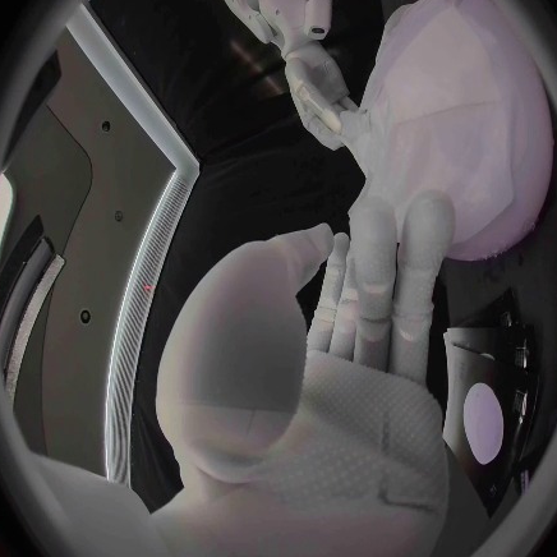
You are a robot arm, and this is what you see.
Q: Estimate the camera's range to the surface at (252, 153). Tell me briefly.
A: Estimated at 108.5 cm.
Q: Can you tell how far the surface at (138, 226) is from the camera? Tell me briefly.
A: 100.5 cm or so.
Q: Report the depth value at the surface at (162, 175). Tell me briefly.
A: The camera is 110.9 cm from the surface at (162, 175).
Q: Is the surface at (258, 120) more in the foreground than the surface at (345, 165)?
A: No.
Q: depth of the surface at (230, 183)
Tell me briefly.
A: It's about 108.6 cm away.
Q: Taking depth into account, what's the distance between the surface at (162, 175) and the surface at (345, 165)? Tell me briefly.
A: Just about 130.7 cm.
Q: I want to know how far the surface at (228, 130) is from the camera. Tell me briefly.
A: Somewhere near 114.0 cm.
